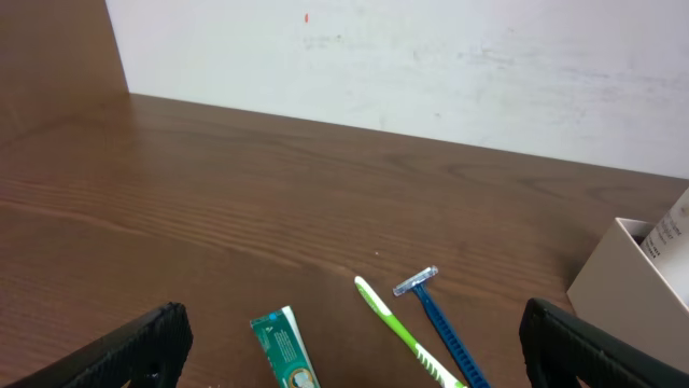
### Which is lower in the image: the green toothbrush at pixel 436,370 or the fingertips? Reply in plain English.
In the image, the green toothbrush at pixel 436,370 appears lower than the fingertips.

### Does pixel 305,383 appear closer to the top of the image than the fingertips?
No.

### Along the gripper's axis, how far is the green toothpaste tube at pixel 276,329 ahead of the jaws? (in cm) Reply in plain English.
The approach depth from the fingertips to the green toothpaste tube at pixel 276,329 is about 12.1 centimeters.

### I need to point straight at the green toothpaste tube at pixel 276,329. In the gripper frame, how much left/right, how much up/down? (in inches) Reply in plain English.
To center the green toothpaste tube at pixel 276,329 on the tool axis, the gripper moves 2.1 inches to the left and 5.3 inches down.

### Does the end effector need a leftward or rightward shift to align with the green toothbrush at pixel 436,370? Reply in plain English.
Measured against the claw, the green toothbrush at pixel 436,370 lies right.

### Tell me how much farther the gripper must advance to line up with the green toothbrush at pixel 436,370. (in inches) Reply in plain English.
For the fingertips to be even with the green toothbrush at pixel 436,370, the arm must advance 3.8 inches.

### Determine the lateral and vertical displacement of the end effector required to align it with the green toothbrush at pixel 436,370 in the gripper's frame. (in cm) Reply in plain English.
To line the gripper up with the green toothbrush at pixel 436,370 in its own frame, it should move 6.4 centimeters to the right and 14.7 centimeters down.

